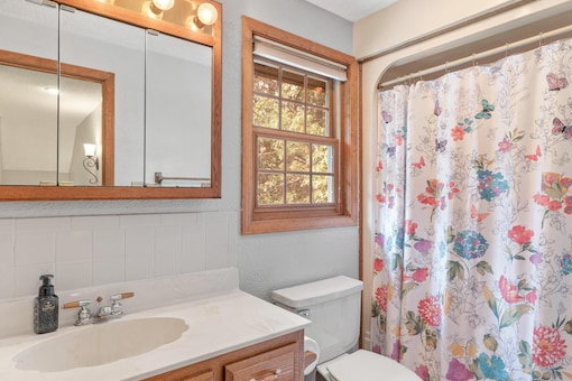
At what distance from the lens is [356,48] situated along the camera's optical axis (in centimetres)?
226

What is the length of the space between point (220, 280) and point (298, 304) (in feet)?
1.28

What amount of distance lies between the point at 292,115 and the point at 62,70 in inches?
45.2

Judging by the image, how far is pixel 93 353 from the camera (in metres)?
1.26

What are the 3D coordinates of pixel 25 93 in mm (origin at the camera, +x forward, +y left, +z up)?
(1251, 859, 319)

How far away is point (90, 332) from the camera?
1.26 metres

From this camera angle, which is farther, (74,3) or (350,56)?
(350,56)

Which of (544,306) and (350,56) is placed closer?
(544,306)

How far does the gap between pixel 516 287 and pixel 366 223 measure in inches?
36.4

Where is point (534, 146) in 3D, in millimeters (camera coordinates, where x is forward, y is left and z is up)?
(1514, -1096, 195)

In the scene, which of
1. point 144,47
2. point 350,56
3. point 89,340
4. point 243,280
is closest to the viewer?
point 89,340

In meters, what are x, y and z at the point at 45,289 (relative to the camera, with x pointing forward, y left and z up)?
(1.24, 0.81, -0.34)

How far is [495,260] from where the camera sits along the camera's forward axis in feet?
5.31

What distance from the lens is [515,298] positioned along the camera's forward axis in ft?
5.03

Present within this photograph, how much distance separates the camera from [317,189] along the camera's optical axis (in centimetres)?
222

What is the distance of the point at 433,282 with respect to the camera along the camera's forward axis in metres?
1.85

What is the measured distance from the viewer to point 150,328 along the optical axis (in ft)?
4.43

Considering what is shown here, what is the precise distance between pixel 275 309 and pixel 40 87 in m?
1.15

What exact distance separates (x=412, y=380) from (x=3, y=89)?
1.93 metres

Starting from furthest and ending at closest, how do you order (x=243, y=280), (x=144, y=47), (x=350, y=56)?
(x=350, y=56) → (x=243, y=280) → (x=144, y=47)

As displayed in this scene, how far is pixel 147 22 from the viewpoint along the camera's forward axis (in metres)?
1.47

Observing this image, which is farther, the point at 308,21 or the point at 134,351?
the point at 308,21

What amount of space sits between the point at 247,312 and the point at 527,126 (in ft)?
4.79
